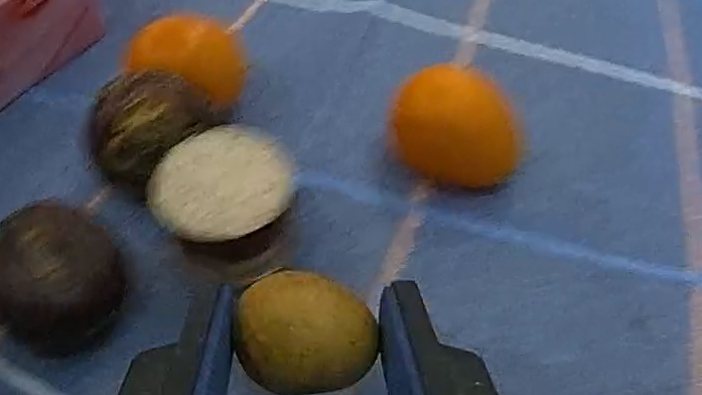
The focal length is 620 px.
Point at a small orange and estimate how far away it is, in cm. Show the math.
Position in the image: (453, 124)
Edge pixels: (391, 114), (522, 138)
Size in pixels = √((522 − 391)² + (138 − 114)²) = 133 px
Real size ≈ 3.9 cm
Distance from the camera = focal length × real size / size in pixels = 620 × 3.9 / 133 = 18.2 cm
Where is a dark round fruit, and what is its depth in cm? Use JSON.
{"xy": [55, 274], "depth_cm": 13.7}
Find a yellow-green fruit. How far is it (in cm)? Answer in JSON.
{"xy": [302, 334], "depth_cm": 10.9}
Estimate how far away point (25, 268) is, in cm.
13.7
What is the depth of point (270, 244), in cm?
14.6
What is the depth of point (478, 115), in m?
0.168
